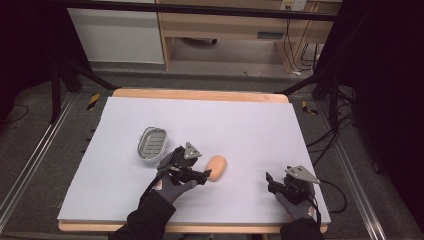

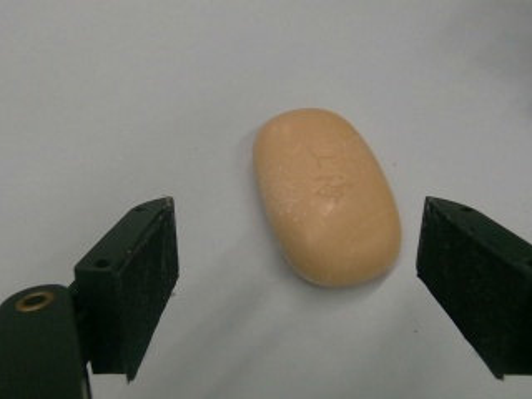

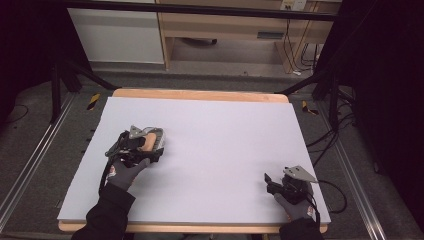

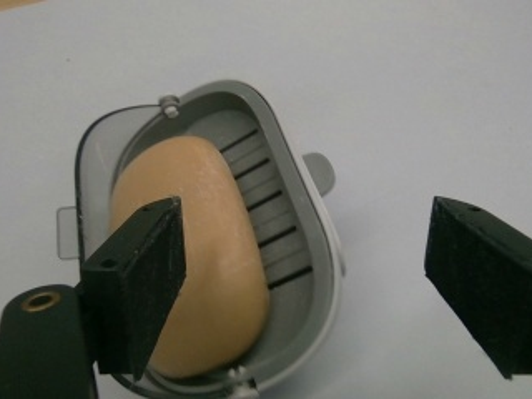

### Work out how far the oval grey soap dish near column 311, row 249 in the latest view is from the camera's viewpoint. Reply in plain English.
The camera is 13.3 cm from the oval grey soap dish near column 311, row 249 in the latest view.

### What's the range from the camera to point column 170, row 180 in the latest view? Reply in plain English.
13.5 cm from the camera.

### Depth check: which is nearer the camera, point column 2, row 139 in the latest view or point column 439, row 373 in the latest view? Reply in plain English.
Point column 439, row 373 in the latest view is nearer.

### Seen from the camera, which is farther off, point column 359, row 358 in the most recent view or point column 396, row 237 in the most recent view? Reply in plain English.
Probably point column 396, row 237 in the most recent view.

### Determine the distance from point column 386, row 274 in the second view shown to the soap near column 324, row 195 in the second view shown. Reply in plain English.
I'd say 4.8 cm.

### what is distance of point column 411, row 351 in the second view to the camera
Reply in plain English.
I'd say 14.9 cm.

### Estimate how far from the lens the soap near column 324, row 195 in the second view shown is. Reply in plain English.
Around 15.5 cm.

